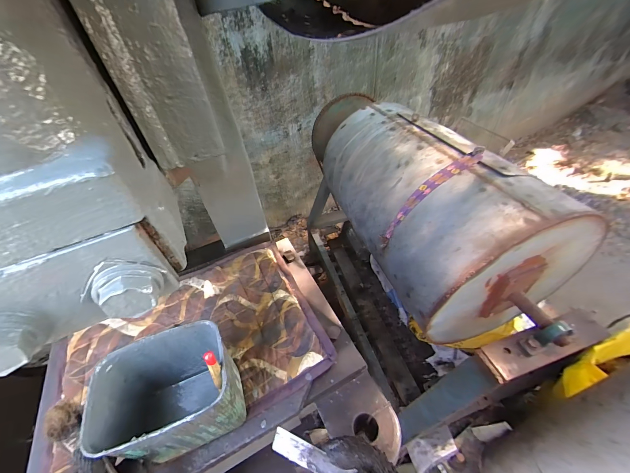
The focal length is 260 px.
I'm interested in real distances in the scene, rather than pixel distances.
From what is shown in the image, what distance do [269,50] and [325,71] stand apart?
324mm

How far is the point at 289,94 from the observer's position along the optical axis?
4.952 ft

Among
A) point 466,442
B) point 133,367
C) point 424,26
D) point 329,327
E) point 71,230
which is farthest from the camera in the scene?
point 424,26

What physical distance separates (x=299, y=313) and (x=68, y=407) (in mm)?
349

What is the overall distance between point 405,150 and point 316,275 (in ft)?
3.348

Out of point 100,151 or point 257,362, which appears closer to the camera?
point 100,151

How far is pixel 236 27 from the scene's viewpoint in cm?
123.8

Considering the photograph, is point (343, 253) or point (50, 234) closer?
point (50, 234)

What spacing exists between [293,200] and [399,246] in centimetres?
128.8

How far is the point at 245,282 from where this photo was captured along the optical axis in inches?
23.73

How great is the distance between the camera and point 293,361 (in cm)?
48.0

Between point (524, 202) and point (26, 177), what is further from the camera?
point (524, 202)

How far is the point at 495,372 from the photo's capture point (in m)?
0.589

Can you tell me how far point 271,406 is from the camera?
43.8cm

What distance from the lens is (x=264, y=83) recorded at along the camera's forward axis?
4.617ft

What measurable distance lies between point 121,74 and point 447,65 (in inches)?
83.61

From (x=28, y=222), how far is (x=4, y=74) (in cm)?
9.2

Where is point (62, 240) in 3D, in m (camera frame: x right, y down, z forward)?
(-0.191, 0.003, 0.201)

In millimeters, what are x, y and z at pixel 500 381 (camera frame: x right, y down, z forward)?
(405, 316, 579)

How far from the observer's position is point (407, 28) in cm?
151.1

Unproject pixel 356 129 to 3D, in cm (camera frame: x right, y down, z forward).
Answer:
(15.3, -39.3, 97.9)

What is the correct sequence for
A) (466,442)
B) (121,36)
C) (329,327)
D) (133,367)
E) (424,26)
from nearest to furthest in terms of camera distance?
(121,36)
(133,367)
(329,327)
(466,442)
(424,26)

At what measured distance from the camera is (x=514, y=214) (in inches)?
20.97
